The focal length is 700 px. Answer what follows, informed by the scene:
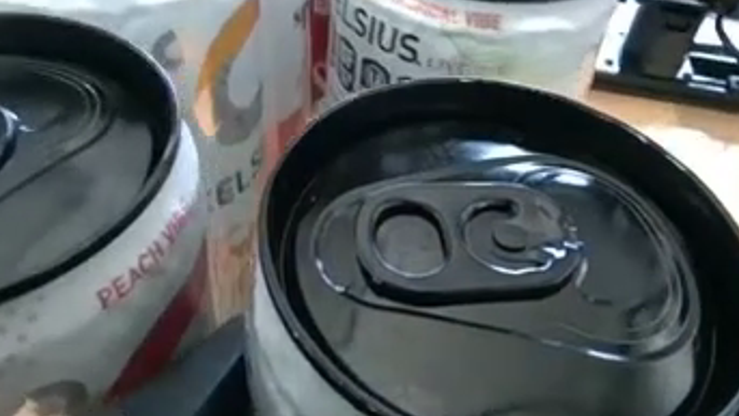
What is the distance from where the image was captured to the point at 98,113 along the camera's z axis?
9.4 cm

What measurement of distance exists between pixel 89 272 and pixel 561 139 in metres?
0.061

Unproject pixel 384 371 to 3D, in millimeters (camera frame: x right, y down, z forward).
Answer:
(1, 16, 67)

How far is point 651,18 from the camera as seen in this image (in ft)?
1.975

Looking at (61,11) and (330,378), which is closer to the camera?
(330,378)

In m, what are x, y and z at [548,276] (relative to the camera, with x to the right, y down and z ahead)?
(0.019, 0.007, 0.074)

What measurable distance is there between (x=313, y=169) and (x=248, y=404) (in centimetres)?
3.0

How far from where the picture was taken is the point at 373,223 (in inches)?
3.07

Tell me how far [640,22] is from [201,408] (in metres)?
0.626

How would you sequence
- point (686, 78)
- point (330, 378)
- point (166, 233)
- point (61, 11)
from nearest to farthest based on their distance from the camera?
point (330, 378), point (166, 233), point (61, 11), point (686, 78)

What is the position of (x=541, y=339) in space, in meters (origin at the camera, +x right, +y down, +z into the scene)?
(0.017, 0.013, 0.070)

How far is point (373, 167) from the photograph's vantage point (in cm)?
8.7

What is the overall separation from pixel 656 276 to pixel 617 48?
0.629 m

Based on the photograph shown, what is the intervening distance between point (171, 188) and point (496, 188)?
4.0 centimetres

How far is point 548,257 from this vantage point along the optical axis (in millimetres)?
76

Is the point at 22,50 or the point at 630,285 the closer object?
the point at 630,285

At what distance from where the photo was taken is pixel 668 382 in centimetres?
7.1

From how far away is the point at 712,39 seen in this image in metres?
0.690

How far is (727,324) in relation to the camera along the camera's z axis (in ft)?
0.250

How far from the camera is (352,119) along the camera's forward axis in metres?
0.088

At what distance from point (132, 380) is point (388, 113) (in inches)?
1.90

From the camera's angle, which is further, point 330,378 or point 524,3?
point 524,3

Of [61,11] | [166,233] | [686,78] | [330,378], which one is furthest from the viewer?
[686,78]
